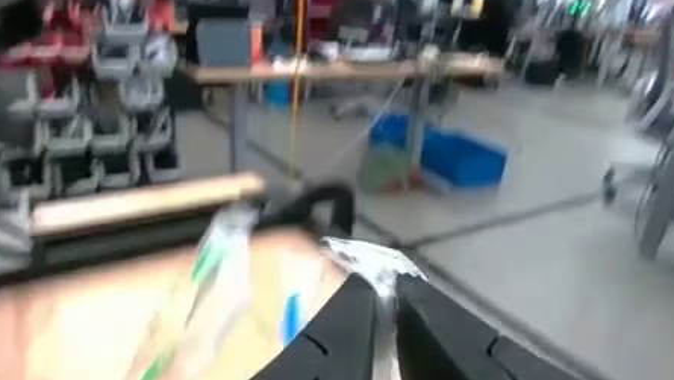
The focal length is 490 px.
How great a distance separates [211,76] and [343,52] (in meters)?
0.845

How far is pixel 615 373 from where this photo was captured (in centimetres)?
162.2

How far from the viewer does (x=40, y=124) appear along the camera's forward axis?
180.6 centimetres

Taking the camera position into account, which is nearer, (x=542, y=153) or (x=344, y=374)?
(x=344, y=374)

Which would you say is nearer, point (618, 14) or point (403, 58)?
point (403, 58)

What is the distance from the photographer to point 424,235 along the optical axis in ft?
8.137

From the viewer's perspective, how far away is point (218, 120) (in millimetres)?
3874

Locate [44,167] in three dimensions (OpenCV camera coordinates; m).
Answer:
(-1.104, -0.086, 1.840)

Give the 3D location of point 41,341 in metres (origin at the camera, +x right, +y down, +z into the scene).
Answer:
(-0.237, 0.122, 0.385)

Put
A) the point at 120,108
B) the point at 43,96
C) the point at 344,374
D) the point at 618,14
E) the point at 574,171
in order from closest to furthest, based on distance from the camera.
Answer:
the point at 344,374, the point at 43,96, the point at 120,108, the point at 574,171, the point at 618,14

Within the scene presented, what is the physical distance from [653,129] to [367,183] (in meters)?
1.756

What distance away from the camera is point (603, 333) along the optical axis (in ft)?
5.975

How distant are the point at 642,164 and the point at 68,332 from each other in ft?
13.568

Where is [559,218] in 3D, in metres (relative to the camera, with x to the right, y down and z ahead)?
(1.259, 0.164, 2.773)

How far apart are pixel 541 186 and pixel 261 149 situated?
6.163ft

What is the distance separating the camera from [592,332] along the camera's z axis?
1827 mm

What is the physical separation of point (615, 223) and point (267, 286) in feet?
9.300

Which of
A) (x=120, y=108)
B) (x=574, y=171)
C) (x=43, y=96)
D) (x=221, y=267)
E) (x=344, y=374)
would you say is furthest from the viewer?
(x=574, y=171)

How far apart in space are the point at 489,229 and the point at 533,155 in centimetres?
151.3

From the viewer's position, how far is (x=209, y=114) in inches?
155.53

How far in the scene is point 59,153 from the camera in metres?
1.860

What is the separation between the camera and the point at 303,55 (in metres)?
2.444
